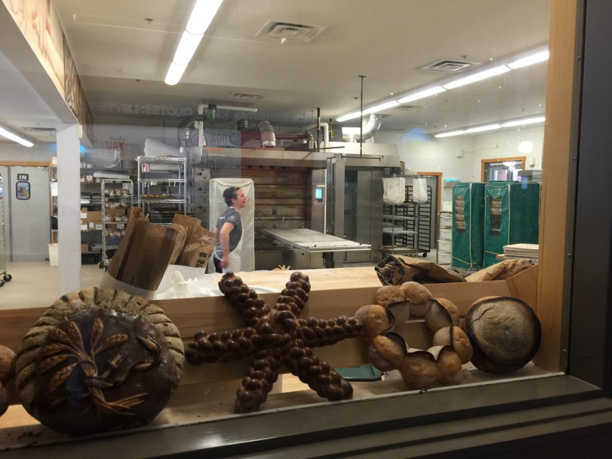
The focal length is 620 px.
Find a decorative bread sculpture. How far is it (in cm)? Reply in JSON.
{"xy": [275, 342], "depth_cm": 156.8}
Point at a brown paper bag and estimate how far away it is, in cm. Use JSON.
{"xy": [413, 271], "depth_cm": 195.4}
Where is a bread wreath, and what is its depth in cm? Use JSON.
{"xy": [398, 348], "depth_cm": 165.1}
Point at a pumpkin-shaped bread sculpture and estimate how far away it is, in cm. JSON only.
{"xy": [98, 362], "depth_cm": 131.6}
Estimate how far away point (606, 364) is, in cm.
175.0
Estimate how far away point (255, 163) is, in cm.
285.0
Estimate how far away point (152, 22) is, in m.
2.868
